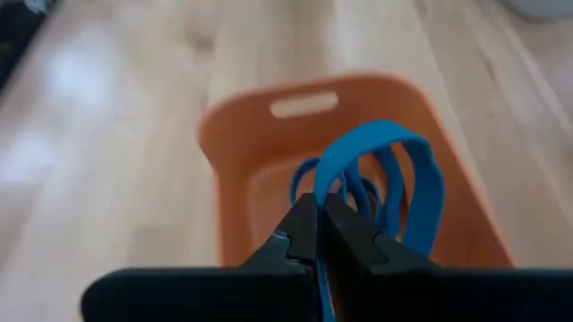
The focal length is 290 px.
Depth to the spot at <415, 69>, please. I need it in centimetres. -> Approx. 29.4 centimetres.
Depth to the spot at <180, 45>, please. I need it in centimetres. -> Approx. 33.5 centimetres.
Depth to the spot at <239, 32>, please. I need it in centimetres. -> Approx. 33.9 centimetres.
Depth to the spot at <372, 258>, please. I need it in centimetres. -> Approx. 6.1 centimetres.
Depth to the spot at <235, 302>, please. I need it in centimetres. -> Approx. 3.6 centimetres.
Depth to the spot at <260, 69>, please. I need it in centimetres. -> Approx. 30.7 centimetres.
